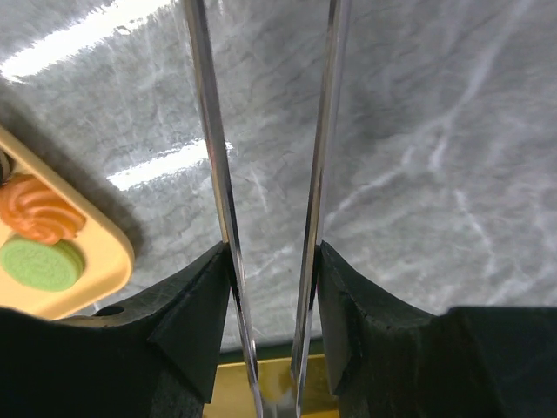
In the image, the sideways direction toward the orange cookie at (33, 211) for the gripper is left.
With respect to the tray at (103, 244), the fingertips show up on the right side of the frame.
